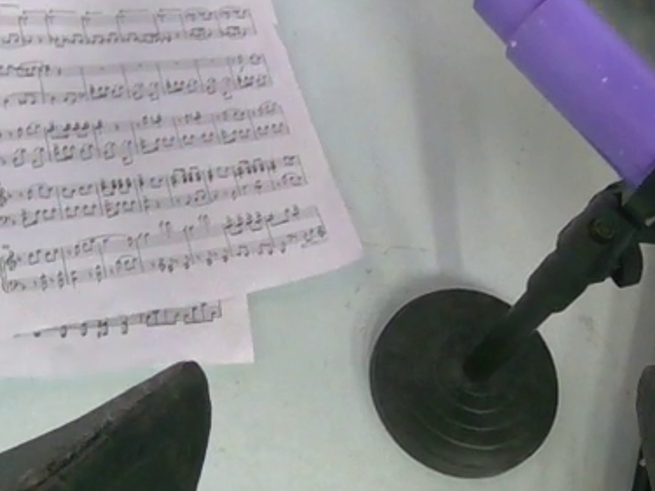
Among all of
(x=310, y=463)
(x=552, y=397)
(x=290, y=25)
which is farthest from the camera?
(x=290, y=25)

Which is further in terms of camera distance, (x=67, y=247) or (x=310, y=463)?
(x=67, y=247)

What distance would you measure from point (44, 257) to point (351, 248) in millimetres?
166

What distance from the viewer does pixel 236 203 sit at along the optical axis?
0.46 m

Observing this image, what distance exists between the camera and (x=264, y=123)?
49.8 centimetres

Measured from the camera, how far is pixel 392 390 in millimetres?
405

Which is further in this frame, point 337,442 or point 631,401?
point 631,401

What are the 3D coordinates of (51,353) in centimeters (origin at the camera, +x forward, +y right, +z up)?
(39.7, -13.7, -5.6)

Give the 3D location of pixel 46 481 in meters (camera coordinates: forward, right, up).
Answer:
(0.093, -0.033, -0.028)

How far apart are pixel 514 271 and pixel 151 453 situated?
0.39 m

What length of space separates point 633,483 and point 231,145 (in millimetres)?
315

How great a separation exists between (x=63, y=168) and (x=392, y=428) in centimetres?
23.8

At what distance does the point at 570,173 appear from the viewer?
1.734ft

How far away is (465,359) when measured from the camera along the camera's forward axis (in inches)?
16.10

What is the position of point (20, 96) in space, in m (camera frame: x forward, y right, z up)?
(0.474, -0.178, 0.086)

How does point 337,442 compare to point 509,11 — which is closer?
point 509,11

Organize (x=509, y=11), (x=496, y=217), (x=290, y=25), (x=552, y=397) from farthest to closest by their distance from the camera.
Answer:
(x=290, y=25) > (x=496, y=217) > (x=552, y=397) > (x=509, y=11)

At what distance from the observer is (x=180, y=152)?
47.6 cm

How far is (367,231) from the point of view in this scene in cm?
47.2

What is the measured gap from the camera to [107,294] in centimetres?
41.9

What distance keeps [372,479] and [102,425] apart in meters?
0.30

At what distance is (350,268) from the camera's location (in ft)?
1.50
